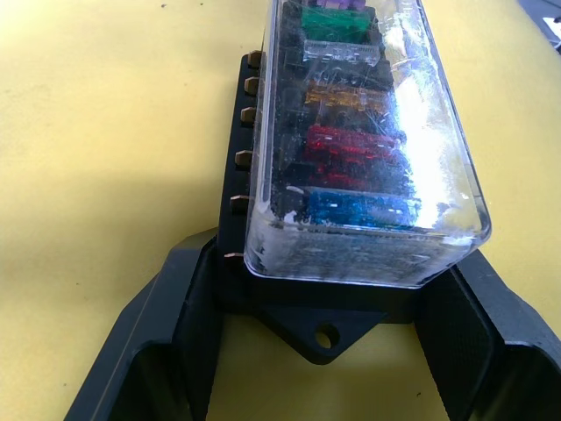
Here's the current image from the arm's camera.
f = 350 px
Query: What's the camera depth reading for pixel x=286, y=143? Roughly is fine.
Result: 3 inches
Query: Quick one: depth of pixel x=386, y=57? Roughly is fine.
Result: 3 inches
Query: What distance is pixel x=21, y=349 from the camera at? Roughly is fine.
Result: 3 inches
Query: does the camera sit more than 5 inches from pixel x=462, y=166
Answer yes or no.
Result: No
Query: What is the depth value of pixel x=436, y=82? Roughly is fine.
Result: 3 inches
